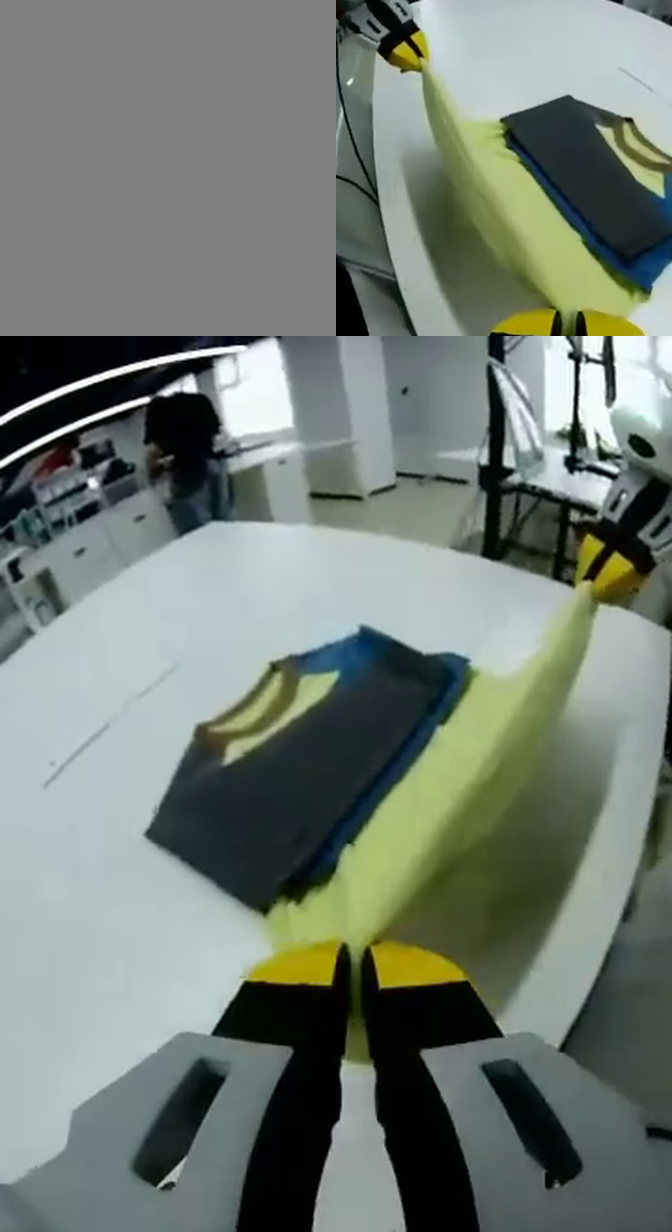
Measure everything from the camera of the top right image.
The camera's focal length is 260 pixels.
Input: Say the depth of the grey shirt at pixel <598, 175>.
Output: 33.3 centimetres.
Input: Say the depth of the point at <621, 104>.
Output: 45.8 centimetres.
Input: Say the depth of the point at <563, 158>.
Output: 35.6 centimetres.
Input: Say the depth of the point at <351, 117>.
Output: 45.2 centimetres.
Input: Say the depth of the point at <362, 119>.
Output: 48.3 centimetres.
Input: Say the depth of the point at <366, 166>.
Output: 40.6 centimetres.
